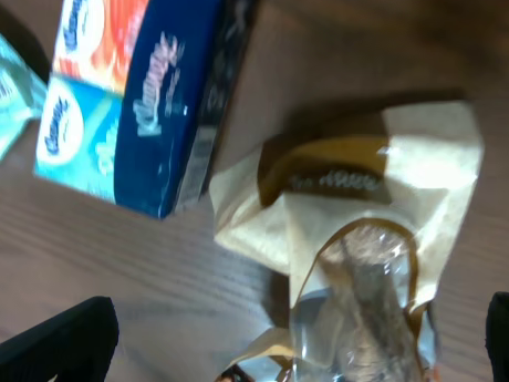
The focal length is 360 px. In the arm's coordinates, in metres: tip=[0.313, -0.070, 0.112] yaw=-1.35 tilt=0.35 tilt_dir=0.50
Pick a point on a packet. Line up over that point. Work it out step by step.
Packet: at (341, 204)
Spot straight below the gripper: (298, 255)
Error right in the image ~ 0.019 m
Error up in the image ~ 0.019 m
Image right, in the arm's axes = (cos(yaw), sin(yaw)) = (cos(-1.35), sin(-1.35)) = (0.219, -0.976)
Image up, in the arm's axes = (-sin(yaw), cos(yaw)) = (0.976, 0.219)
Move = error right * image right + error up * image up = 0.019 * (0.219, -0.976) + 0.019 * (0.976, 0.219) = (0.023, -0.014) m
Target = tip + move = (0.313, -0.070) + (0.023, -0.014) = (0.336, -0.084) m
Length of the move = sqrt(0.023**2 + (-0.014)**2) = 0.027 m
Already lined up (within 0.02 m)? 0.027 >= 0.02, so no
